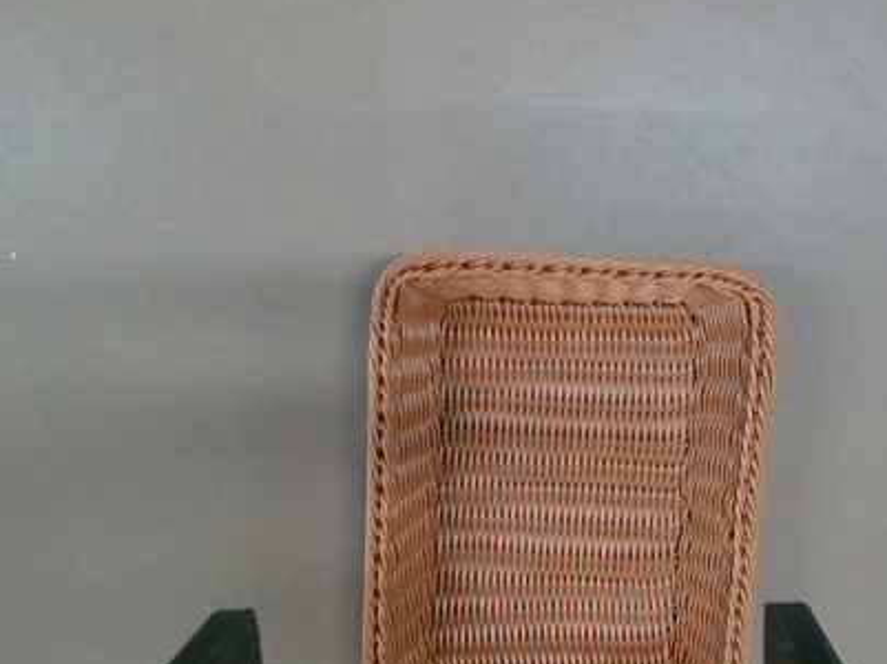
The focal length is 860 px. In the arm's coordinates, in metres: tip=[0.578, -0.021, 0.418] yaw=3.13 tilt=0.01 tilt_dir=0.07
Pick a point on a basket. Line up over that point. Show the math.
Basket: pixel (567, 406)
Spot straight below the gripper: (555, 326)
Offset right in the image ~ 0.008 m
Offset up in the image ~ -0.054 m
Image right, in the arm's axes = (cos(yaw), sin(yaw)) = (cos(3.13), sin(3.13)) = (-1.000, 0.012)
Image up, in the arm's axes = (-sin(yaw), cos(yaw)) = (-0.012, -1.000)
Move = offset right * image right + offset up * image up = 0.008 * (-1.000, 0.012) + (-0.054) * (-0.012, -1.000) = (-0.007, 0.054) m
Target = tip + move = (0.578, -0.021) + (-0.007, 0.054) = (0.571, 0.033) m
Distance to move = sqrt((-0.007)**2 + 0.054**2) = 0.054 m
Lined up before moving (within 0.02 m)? 0.054 >= 0.02, so no
